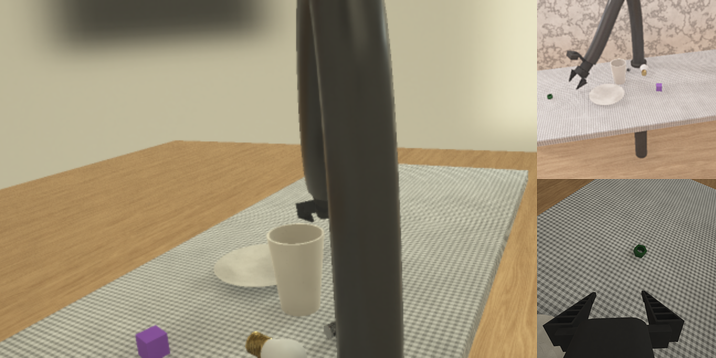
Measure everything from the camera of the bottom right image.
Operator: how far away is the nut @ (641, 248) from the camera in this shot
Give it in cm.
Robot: 21.9
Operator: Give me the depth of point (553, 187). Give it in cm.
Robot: 146.9
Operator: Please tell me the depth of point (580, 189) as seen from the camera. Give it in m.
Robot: 0.291
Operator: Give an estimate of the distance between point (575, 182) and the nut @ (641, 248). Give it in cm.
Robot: 216.9
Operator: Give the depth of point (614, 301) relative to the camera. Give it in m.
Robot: 0.170
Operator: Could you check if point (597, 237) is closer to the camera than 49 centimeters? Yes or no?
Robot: Yes.
